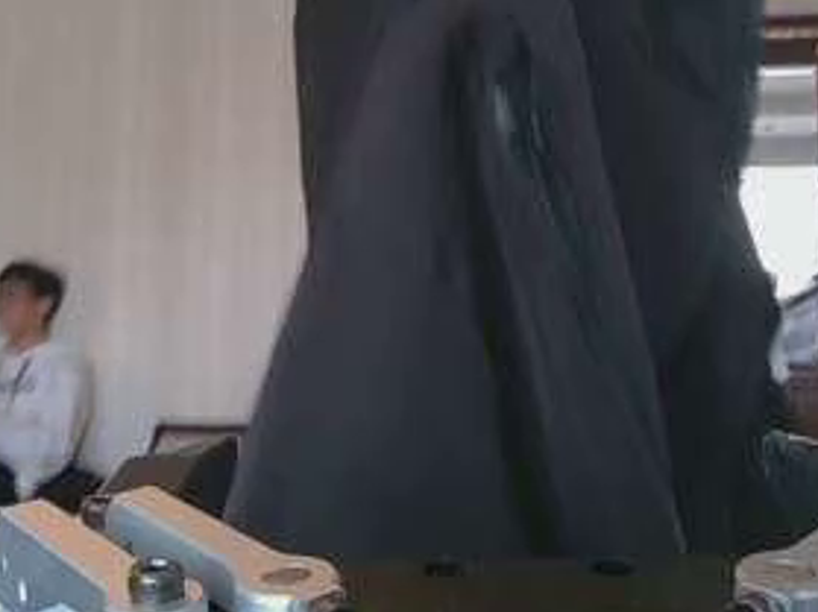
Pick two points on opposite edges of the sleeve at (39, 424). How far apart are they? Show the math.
True span ~ 34.3 cm
Endpoints: (0, 457), (85, 386)
Apparent span = sqrt((85 - 0)**2 + (457 - 386)**2) = 111 px
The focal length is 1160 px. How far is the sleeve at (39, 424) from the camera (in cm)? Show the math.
Distance = focal length * true span / apparent span = 1160 * 34.3 / 111 = 358.5 cm
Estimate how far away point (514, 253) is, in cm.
27.8
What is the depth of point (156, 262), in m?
3.885
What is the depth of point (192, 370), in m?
3.815
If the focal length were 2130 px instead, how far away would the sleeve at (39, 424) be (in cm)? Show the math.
Distance = focal length * true span / apparent span = 2130 * 34.3 / 111 = 658.2 cm
